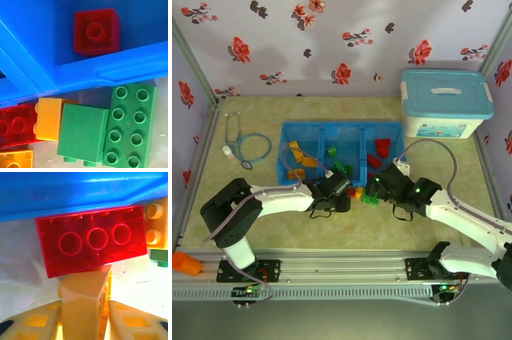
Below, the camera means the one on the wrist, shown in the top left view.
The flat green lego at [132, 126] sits 0.196 m from the camera.
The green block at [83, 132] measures 0.033 m across.
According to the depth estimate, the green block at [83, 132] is 0.192 m from the camera.
